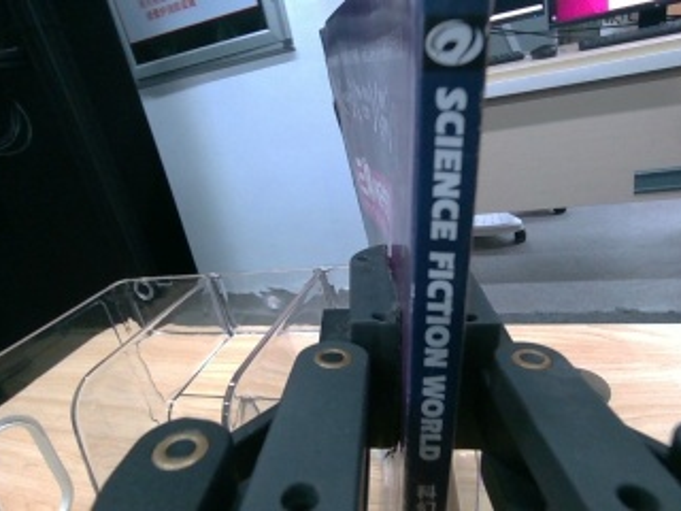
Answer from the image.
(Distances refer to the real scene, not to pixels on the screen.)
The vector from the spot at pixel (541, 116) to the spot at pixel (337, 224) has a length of 0.75 m.
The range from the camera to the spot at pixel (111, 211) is 1.47 m.
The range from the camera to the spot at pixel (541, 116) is 1.29 m.
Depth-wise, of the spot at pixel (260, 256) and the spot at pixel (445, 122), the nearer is the spot at pixel (445, 122).
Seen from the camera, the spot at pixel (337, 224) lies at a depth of 1.66 m.
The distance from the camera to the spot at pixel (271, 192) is 1.67 m.
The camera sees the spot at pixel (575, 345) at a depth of 0.37 m.
